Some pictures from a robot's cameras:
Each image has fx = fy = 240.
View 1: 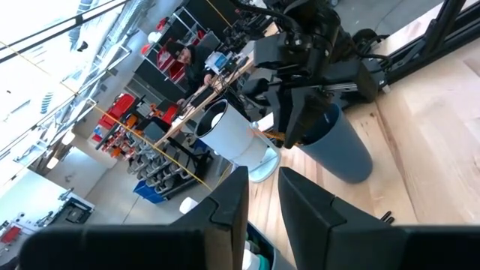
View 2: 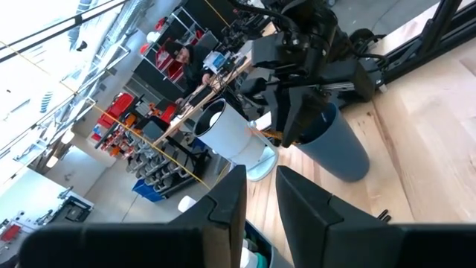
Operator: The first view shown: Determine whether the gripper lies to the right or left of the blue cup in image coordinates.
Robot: Left.
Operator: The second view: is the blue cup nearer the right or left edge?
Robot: Right.
